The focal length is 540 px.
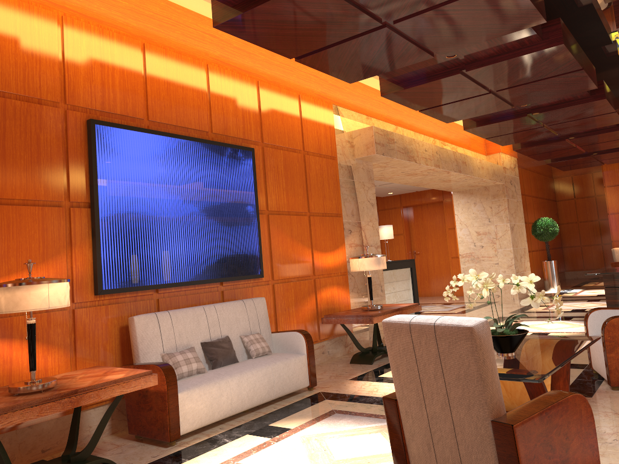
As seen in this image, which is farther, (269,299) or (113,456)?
(269,299)

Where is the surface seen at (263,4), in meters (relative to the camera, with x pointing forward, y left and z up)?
(4.19, 0.36, 1.61)

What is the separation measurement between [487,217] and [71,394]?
1131cm

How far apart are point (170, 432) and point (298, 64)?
191 inches

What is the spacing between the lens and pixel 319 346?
671 centimetres

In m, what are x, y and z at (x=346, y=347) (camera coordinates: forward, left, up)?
(7.17, -0.49, -1.84)

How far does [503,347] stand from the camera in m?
3.67

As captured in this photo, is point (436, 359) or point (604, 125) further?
point (604, 125)

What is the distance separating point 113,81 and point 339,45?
2.09 meters

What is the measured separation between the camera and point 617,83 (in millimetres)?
10230

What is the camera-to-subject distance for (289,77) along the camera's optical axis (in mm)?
6880

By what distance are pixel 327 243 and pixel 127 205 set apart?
3059mm

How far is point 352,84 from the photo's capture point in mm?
8157

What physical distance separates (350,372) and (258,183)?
2.36 meters

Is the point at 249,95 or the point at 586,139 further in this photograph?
the point at 586,139

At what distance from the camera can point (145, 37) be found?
5100mm

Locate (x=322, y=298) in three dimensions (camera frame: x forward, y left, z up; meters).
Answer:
(6.80, -0.17, -1.12)

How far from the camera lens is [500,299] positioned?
12.7 metres

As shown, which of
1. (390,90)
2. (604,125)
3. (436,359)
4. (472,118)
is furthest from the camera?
(604,125)

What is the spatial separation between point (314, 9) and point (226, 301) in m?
2.94

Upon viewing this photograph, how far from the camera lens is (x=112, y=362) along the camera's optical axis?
14.3ft

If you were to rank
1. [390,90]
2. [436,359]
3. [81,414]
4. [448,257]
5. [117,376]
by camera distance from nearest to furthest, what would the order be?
1. [436,359]
2. [117,376]
3. [81,414]
4. [390,90]
5. [448,257]

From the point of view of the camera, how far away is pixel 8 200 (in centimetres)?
390
